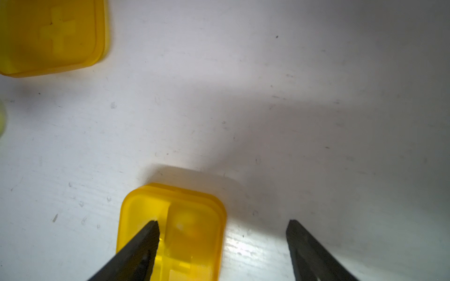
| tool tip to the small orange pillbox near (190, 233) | 23 millimeters |
